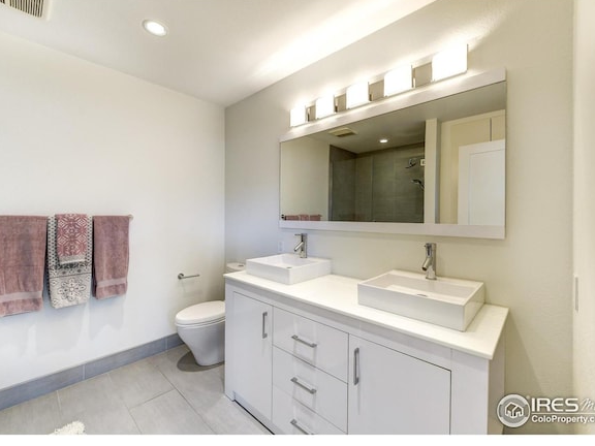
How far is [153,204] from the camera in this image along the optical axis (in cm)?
231

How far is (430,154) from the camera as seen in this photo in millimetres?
1464

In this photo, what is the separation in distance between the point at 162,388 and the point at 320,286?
1449 millimetres

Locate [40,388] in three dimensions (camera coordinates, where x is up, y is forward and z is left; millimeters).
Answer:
(-1165, 1755, 1803)

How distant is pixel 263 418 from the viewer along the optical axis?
1.54 metres

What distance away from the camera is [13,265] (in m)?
1.62

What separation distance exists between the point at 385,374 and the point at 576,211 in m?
0.98

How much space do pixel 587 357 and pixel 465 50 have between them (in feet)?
4.57

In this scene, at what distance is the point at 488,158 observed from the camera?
4.22 feet

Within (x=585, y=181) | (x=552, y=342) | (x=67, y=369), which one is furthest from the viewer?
(x=67, y=369)

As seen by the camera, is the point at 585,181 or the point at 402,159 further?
the point at 402,159

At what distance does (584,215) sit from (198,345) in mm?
2374

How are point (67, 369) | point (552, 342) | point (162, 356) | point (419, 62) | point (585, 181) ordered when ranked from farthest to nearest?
point (162, 356)
point (67, 369)
point (419, 62)
point (552, 342)
point (585, 181)

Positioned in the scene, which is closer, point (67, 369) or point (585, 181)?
point (585, 181)

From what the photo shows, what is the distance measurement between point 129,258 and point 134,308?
0.44m

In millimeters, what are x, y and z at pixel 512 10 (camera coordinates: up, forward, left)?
(980, 1217, -994)

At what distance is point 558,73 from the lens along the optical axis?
44.2 inches

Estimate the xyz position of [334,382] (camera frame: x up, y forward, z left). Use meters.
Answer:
(-0.75, 1.20, -0.17)

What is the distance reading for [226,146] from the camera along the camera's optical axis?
2.80 metres

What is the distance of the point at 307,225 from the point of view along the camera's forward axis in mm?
2035

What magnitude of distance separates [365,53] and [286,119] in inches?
30.1

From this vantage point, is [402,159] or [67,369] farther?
[67,369]

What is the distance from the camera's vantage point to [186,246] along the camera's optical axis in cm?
254
